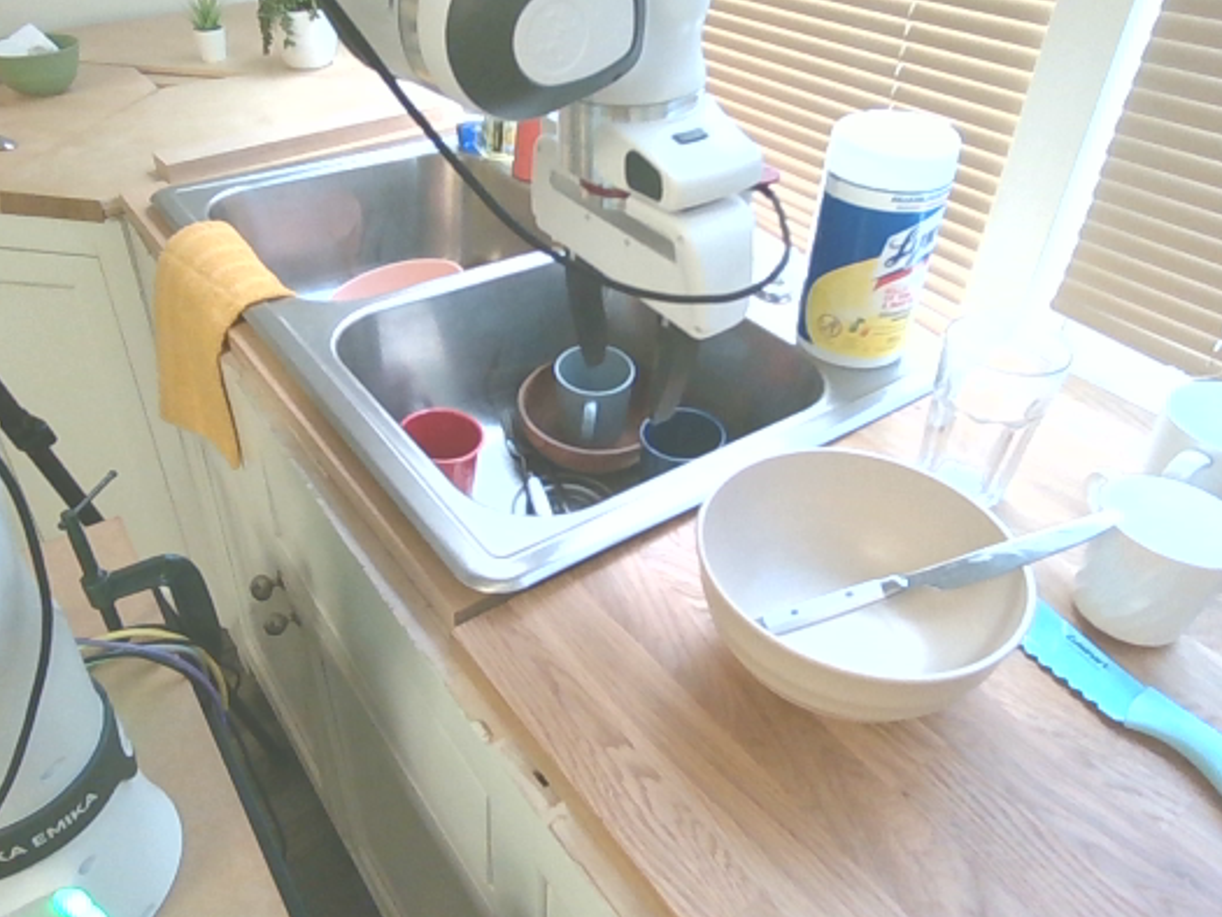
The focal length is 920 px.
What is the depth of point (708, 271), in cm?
51.3
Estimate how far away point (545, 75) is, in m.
0.442
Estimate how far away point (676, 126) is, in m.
0.515
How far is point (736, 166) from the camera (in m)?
0.501
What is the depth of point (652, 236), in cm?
55.2
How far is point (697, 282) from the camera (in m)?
0.518
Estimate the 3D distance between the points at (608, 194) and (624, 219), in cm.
2.4
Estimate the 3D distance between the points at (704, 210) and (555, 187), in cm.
15.2
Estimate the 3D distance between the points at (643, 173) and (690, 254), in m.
0.052
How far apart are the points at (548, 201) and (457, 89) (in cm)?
20.0
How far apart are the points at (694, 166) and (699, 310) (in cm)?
8.1
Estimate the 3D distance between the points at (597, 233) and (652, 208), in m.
0.087
